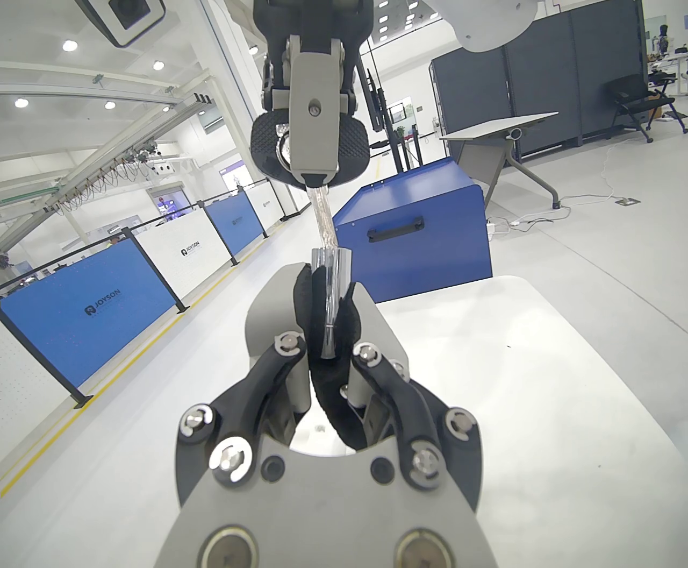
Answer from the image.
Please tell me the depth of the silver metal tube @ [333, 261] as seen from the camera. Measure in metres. ~0.12 m
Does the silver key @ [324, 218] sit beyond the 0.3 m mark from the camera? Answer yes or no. no
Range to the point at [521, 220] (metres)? ~2.08 m
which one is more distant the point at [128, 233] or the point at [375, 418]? the point at [128, 233]
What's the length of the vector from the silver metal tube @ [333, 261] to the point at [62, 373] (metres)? ~3.16 m
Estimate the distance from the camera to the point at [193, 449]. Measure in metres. ~0.06 m
